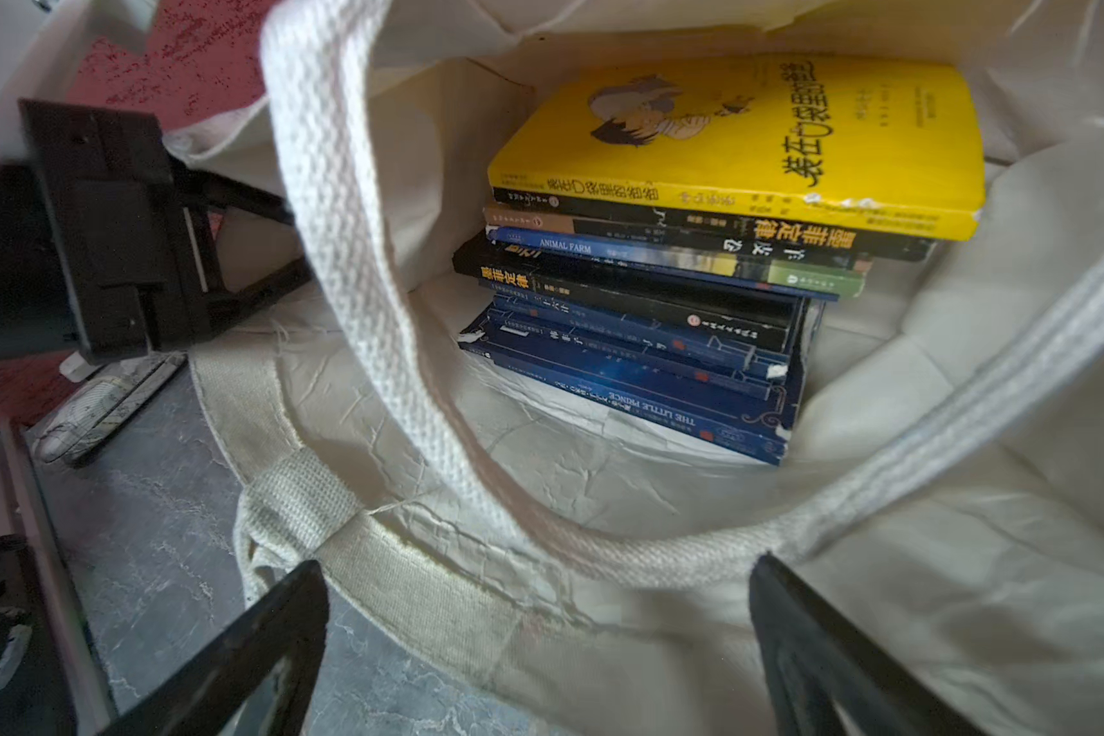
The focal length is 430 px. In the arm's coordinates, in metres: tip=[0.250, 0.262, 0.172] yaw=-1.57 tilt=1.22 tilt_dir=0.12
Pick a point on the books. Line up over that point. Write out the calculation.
Books: at (641, 337)
Spot straight below the gripper: (629, 684)
Gap right in the picture: about 0.036 m
Gap up in the picture: about 0.140 m
Picture right, in the arm's axes = (cos(yaw), sin(yaw)) = (cos(-1.57), sin(-1.57)) = (0.001, -1.000)
Picture up, in the arm's axes = (-sin(yaw), cos(yaw)) = (1.000, 0.001)
Move = gap right * picture right + gap up * picture up = 0.036 * (0.001, -1.000) + 0.140 * (1.000, 0.001) = (0.140, -0.036) m
Target = tip + move = (0.250, 0.262) + (0.140, -0.036) = (0.390, 0.226) m
Length of the move = sqrt(0.140^2 + (-0.036)^2) = 0.145 m
Lined up to begin with (within 0.02 m)? 0.145 >= 0.02, so no
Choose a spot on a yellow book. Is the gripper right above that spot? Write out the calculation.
Yellow book: at (757, 130)
Spot straight below the gripper: (629, 684)
Gap right in the picture: about 0.106 m
Gap up in the picture: about 0.184 m
Picture right, in the arm's axes = (cos(yaw), sin(yaw)) = (cos(-1.57), sin(-1.57)) = (0.001, -1.000)
Picture up, in the arm's axes = (-sin(yaw), cos(yaw)) = (1.000, 0.001)
Move = gap right * picture right + gap up * picture up = 0.106 * (0.001, -1.000) + 0.184 * (1.000, 0.001) = (0.184, -0.106) m
Target = tip + move = (0.250, 0.262) + (0.184, -0.106) = (0.434, 0.156) m
Length of the move = sqrt(0.184^2 + (-0.106)^2) = 0.212 m
Lined up (within 0.02 m)? 0.212 >= 0.02, so no
